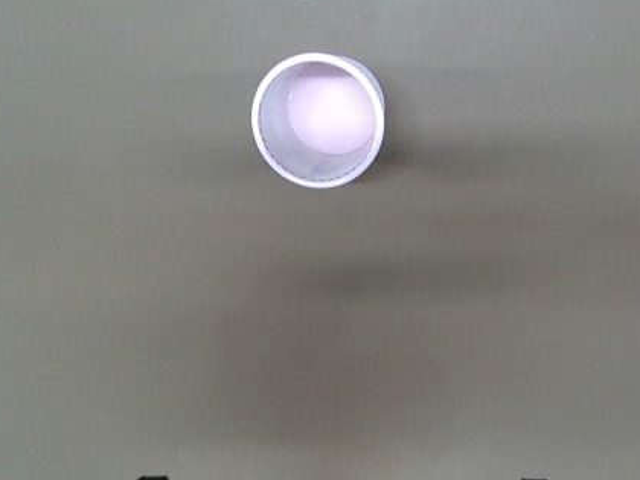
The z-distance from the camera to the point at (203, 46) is 20 in.
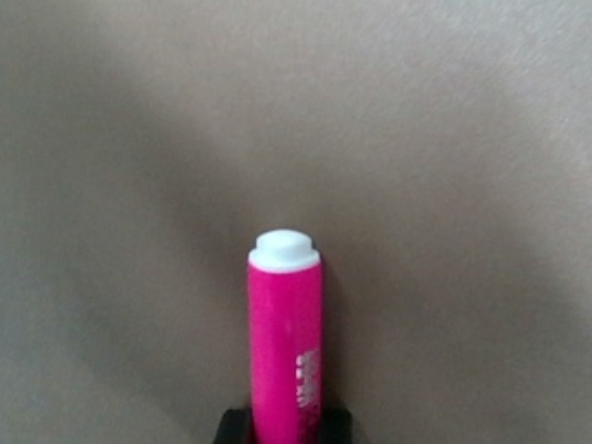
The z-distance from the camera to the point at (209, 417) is 6 in.
